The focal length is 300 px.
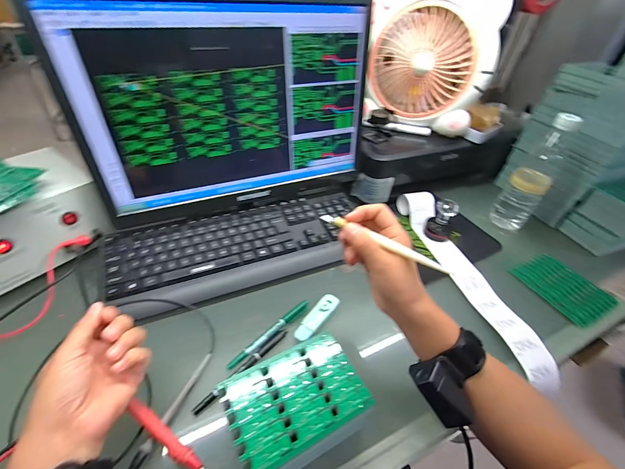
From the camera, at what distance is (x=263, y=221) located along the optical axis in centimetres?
53.3

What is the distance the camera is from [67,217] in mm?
444

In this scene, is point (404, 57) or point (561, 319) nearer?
point (561, 319)

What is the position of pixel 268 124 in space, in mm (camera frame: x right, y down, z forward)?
(-70, -176, 481)

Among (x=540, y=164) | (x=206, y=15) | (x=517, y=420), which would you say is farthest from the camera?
(x=540, y=164)

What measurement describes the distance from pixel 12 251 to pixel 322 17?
53.7 centimetres

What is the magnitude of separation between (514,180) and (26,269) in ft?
2.72

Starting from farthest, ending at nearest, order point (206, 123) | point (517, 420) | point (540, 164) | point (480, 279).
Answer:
1. point (540, 164)
2. point (480, 279)
3. point (206, 123)
4. point (517, 420)

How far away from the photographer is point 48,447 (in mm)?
229

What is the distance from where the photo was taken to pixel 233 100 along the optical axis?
17.40 inches

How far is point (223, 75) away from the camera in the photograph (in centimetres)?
41.9

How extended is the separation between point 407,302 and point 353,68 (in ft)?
1.28

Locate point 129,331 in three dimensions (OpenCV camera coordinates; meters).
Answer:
(-0.183, 0.097, 0.301)

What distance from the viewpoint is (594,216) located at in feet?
1.85

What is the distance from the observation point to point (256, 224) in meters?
0.52

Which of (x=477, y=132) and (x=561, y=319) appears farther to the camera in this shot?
(x=477, y=132)

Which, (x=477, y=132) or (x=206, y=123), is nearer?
(x=206, y=123)

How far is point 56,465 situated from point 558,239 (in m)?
0.81

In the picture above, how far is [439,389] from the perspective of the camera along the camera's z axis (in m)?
0.28

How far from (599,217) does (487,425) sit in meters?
0.49

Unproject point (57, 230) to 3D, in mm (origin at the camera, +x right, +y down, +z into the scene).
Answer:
(-376, -5, 444)

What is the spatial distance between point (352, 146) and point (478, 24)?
30.4cm

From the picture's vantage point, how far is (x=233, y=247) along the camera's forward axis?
48.8cm
